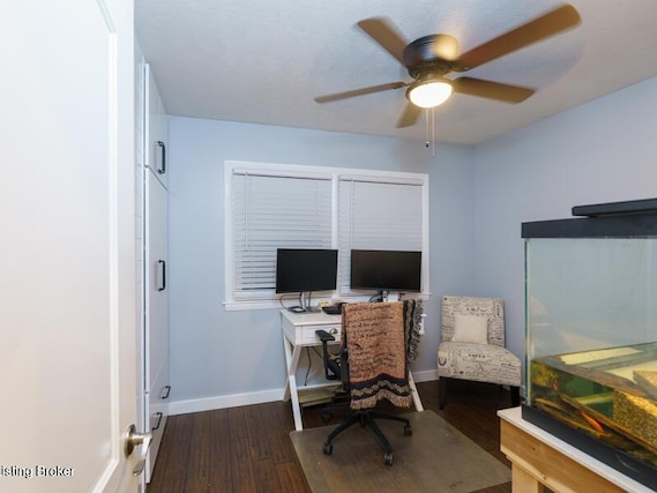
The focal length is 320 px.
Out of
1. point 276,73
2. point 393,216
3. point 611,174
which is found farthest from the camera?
point 393,216

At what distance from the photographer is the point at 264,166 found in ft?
9.45

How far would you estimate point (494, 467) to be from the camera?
6.78ft

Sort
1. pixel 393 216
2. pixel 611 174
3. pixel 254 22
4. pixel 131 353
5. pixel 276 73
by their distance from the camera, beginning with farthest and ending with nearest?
pixel 393 216 > pixel 611 174 > pixel 276 73 > pixel 254 22 > pixel 131 353

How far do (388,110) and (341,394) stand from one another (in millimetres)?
2472

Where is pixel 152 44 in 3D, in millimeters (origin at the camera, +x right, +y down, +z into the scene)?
(-959, -1100, 1734)

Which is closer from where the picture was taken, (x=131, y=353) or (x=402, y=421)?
(x=131, y=353)

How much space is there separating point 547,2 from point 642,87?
1306mm

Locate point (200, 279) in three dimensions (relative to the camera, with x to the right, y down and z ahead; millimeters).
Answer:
(-1096, 286, 2724)

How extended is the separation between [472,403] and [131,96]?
3.29m

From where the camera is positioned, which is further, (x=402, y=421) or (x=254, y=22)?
(x=402, y=421)

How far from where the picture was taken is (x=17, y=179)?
1.34 feet

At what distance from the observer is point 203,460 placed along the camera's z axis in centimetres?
209

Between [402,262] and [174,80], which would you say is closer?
[174,80]

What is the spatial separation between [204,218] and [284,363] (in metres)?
1.47

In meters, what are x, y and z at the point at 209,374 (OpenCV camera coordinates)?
(-1.02, 1.10, 2.74)

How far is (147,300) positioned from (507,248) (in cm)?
312

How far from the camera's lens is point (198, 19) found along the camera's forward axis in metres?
1.55

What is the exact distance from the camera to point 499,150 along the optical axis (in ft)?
10.9

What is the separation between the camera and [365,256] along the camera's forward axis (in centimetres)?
304

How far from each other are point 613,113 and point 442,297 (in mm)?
1983

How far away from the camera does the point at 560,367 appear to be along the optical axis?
1.02 meters

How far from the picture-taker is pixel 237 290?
2.82 m
